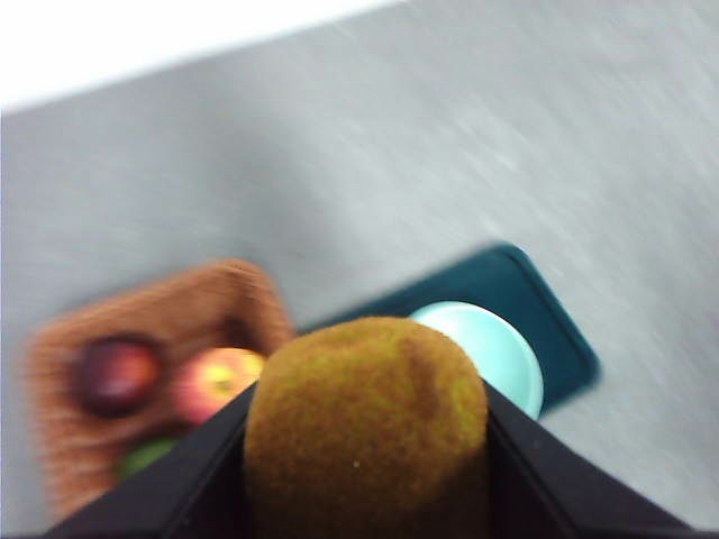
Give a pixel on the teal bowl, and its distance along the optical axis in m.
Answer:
[495,348], 0.455 m

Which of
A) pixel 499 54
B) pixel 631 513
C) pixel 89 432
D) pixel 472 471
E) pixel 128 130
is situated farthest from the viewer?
pixel 499 54

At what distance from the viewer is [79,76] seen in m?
0.562

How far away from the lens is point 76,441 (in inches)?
15.26

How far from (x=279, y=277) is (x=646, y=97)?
0.507 meters

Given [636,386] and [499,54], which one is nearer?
[636,386]

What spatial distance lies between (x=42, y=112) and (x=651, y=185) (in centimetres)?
68.1

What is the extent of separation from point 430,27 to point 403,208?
27.4cm

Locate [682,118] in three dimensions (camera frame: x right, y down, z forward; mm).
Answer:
(386, -187, 629)

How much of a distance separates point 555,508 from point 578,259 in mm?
506

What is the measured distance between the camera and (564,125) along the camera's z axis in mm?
610

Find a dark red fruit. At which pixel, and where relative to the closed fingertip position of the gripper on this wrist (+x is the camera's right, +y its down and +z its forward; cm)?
(116, 375), offset (-18.8, 4.9, 25.9)

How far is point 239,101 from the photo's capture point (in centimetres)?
58.6

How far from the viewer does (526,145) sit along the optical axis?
0.593m

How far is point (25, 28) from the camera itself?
484 millimetres

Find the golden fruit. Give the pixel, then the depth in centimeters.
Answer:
(360, 382), 9.0 centimeters

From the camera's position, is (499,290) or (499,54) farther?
(499,54)

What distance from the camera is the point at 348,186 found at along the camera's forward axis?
551mm

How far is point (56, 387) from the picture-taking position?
15.49 inches

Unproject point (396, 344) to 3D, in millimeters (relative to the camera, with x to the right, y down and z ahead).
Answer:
(5, 14, 97)
